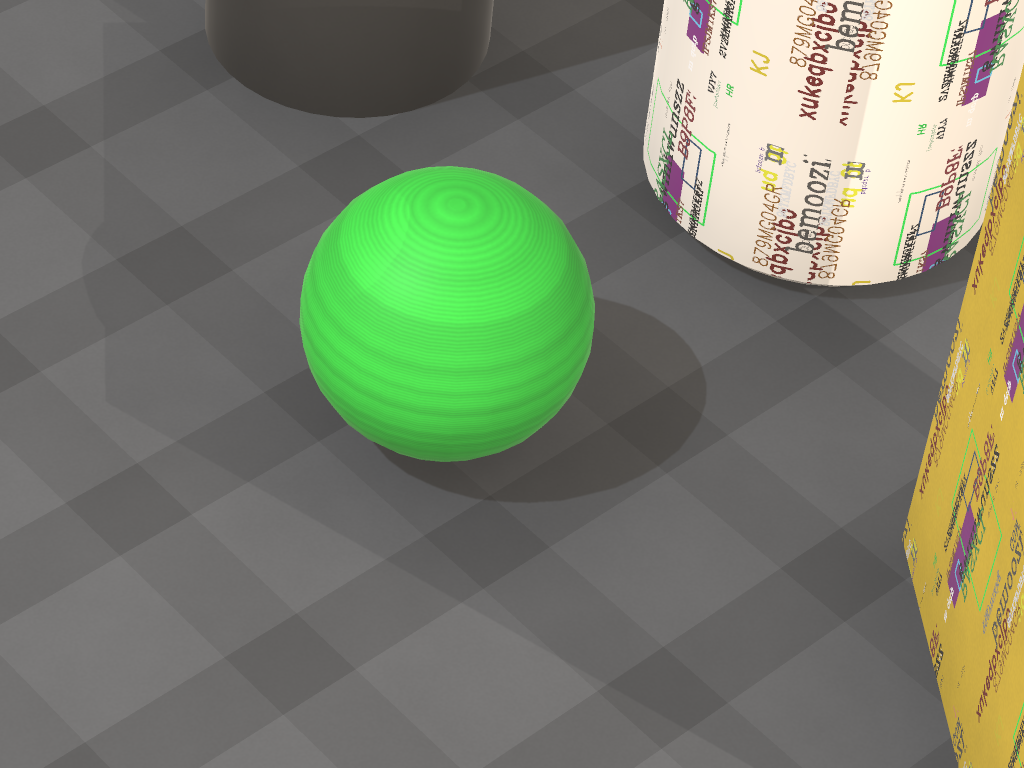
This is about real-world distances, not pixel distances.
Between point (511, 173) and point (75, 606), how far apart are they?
17.9 cm

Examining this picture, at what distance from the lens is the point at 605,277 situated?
758mm

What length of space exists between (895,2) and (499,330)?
11.9cm

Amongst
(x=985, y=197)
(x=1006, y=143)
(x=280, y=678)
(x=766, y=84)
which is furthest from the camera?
(x=985, y=197)

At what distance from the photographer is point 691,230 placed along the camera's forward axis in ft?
2.500

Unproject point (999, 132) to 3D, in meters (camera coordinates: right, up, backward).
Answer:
(0.118, 0.061, -0.747)

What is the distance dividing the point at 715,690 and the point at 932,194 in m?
0.145

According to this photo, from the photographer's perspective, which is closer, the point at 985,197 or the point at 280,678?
the point at 280,678

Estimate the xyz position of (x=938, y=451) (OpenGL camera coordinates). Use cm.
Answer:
(9.3, -1.5, -67.1)

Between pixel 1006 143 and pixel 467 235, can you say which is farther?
pixel 467 235

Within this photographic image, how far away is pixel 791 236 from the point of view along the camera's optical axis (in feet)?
2.443

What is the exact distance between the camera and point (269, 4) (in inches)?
30.46

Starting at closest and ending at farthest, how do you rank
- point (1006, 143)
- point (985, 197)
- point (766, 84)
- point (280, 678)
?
point (1006, 143), point (280, 678), point (766, 84), point (985, 197)

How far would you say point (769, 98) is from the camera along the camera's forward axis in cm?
72.0

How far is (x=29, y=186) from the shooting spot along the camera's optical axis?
765mm

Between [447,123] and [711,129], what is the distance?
8.6 cm

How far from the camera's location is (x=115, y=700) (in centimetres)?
65.3

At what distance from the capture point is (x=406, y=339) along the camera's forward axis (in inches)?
26.16

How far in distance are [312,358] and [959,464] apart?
0.475 feet

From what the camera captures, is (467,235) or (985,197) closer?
(467,235)

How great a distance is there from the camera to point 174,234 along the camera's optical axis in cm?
75.7

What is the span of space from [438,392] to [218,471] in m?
0.064

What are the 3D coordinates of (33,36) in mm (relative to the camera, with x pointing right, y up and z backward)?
(-125, 91, -806)
